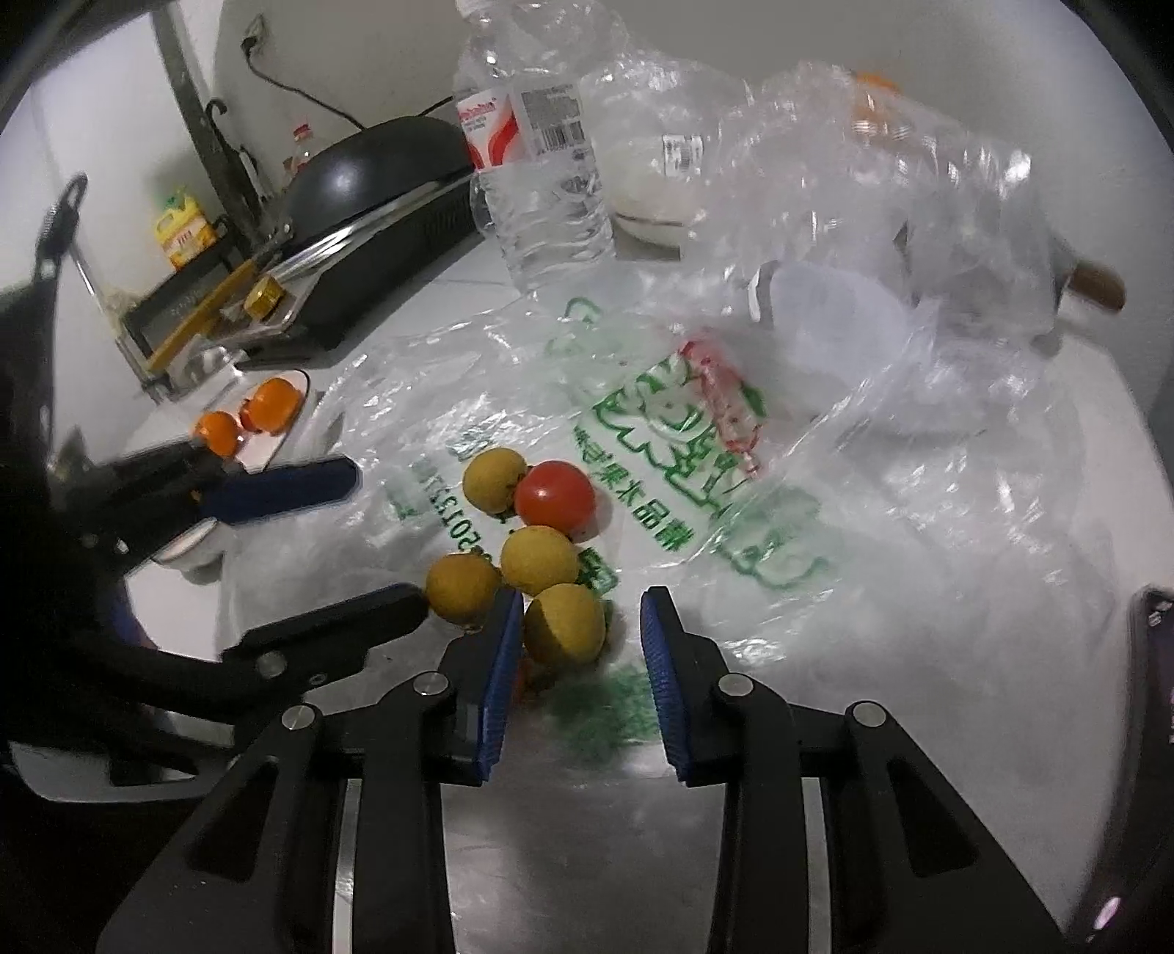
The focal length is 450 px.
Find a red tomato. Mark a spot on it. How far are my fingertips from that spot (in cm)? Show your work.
Where the fingertips would meet: pixel (585, 604), depth ~ 12.9 cm
Red tomato: pixel (556, 494), depth ~ 15.4 cm
Forward = object depth - fingertip depth = 15.4 - 12.9 = 2.5 cm
Right of the fingertips ~ -1.0 cm
Down from the fingertips ~ -3.1 cm
Straight-line distance = sqrt(forward**2 + right**2 + down**2) = sqrt(2.5**2 + (-1.0)**2 + (-3.1)**2) = 4.1 cm
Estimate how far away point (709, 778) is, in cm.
6.5
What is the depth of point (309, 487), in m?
0.14
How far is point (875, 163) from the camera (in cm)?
9.2
